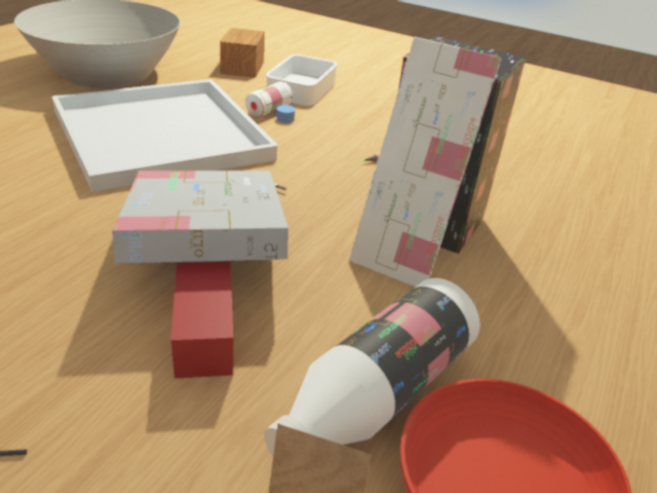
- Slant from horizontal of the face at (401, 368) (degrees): 45 degrees
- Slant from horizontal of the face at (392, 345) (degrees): 16 degrees
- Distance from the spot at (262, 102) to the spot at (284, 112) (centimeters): 3.2 centimetres
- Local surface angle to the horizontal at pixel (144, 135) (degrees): 0 degrees
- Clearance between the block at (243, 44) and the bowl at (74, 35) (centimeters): 6.1 centimetres
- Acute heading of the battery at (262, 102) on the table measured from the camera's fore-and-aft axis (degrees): 32 degrees
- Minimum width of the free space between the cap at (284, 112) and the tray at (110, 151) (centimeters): 4.8 centimetres
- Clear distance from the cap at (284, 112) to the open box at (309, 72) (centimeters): 4.6 centimetres
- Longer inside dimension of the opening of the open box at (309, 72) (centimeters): 10.9 centimetres
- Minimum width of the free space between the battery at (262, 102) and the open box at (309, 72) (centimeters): 0.9 centimetres
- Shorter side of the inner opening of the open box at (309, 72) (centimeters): 7.0 centimetres
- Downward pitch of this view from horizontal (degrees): 35 degrees
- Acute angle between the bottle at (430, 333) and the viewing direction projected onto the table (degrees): 38 degrees
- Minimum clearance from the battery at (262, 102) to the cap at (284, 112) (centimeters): 0.5 centimetres
